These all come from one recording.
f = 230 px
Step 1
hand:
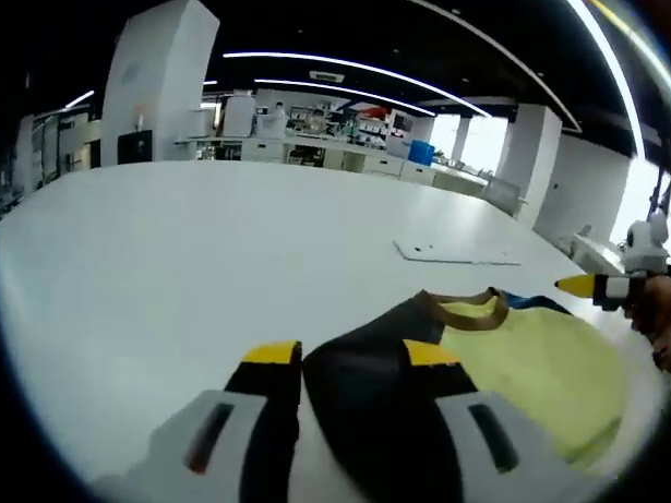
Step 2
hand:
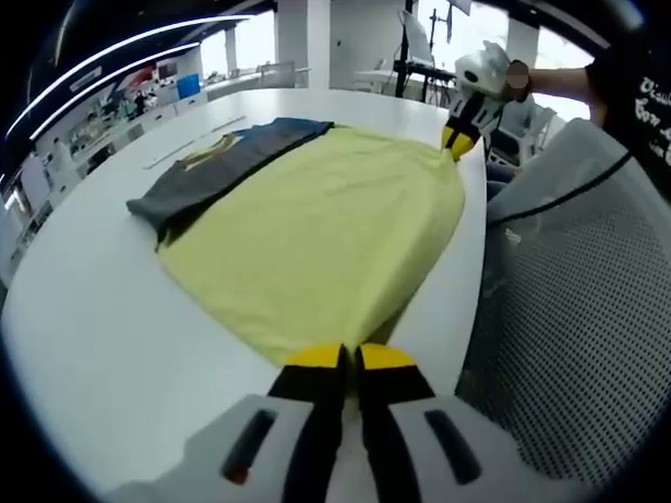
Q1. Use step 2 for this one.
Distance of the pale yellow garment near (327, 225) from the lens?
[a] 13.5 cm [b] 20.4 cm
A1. b

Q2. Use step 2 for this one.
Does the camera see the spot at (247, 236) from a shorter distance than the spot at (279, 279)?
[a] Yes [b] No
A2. b

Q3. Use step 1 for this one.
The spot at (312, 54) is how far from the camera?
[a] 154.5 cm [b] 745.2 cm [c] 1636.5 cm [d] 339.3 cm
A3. d

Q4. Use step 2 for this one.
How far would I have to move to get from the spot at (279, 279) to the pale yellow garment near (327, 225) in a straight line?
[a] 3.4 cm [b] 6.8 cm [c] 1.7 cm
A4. b

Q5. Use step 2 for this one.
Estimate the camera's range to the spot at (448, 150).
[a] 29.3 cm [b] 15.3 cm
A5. a

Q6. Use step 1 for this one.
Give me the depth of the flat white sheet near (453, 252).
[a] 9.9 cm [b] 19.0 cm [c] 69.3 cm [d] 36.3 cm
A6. d

